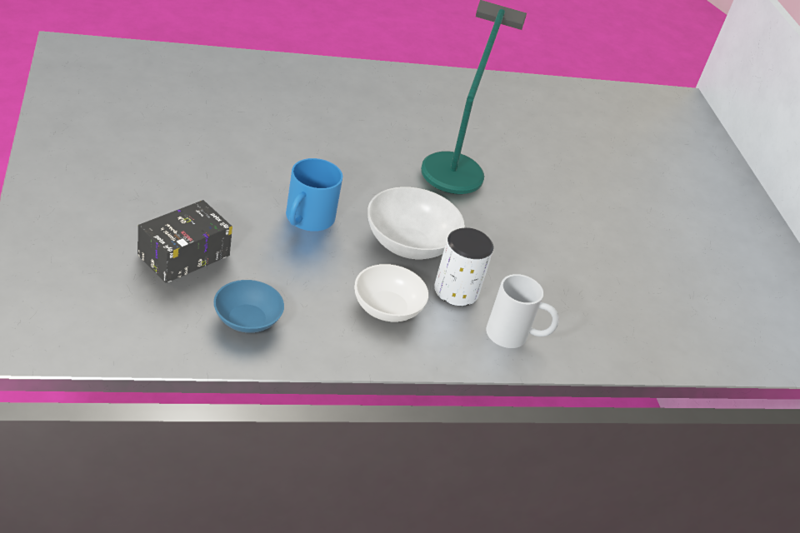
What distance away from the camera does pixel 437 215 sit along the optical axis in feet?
5.747

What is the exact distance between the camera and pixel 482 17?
1882 mm

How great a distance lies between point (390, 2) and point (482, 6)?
1.984 meters

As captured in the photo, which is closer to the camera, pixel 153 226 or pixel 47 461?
pixel 47 461

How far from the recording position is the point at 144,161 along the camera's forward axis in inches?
69.24

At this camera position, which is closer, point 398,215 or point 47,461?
point 47,461

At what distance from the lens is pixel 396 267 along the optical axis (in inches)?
63.55

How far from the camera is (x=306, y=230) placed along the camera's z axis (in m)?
1.699

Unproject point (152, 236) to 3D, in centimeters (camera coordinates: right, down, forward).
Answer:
(-37.2, -4.6, 152.6)

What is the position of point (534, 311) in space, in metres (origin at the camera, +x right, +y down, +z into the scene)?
(0.204, 0.068, 1.535)

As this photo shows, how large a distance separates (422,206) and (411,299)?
22.0cm

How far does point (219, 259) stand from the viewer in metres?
1.603

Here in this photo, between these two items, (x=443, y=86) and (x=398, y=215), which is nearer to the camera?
(x=398, y=215)

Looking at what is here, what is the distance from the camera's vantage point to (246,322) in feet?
4.948

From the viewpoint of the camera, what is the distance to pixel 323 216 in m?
1.685

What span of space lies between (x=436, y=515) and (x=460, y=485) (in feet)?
0.177

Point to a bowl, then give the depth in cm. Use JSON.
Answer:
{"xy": [248, 306], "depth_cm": 153.5}

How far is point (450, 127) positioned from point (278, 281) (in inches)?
23.53
